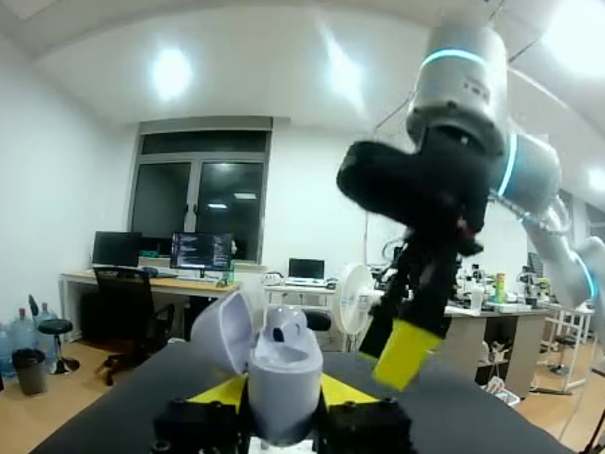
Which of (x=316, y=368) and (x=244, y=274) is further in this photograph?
(x=244, y=274)

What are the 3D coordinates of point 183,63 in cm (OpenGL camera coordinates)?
(-93.0, 139.5, -191.2)

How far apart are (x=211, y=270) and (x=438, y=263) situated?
7.802 feet

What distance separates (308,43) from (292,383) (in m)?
2.205

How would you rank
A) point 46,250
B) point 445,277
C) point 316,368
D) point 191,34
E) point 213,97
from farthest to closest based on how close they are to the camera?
point 213,97
point 46,250
point 191,34
point 445,277
point 316,368

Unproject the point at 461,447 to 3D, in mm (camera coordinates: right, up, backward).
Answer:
(215, -268, -234)

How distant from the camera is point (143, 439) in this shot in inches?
8.73

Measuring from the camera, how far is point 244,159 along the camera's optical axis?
9.898 feet

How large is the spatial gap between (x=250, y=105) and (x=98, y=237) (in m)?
1.994

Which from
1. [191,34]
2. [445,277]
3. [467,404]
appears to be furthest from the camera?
[191,34]

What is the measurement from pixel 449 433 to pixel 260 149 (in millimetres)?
3061

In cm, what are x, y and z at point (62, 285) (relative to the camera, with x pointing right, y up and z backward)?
(-222.0, -45.0, -188.5)

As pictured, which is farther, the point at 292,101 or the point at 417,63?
the point at 292,101

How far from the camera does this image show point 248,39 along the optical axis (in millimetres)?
1716

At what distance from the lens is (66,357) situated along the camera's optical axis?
1550 millimetres

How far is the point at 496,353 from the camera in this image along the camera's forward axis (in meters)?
1.337

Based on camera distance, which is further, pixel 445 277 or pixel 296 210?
pixel 296 210

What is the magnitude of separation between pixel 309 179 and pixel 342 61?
127.8cm

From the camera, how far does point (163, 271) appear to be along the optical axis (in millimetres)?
2421

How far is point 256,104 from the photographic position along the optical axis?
265.4cm

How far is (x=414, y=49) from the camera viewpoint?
166.3cm

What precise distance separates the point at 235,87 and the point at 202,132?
0.901 metres

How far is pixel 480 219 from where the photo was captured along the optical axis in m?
0.174
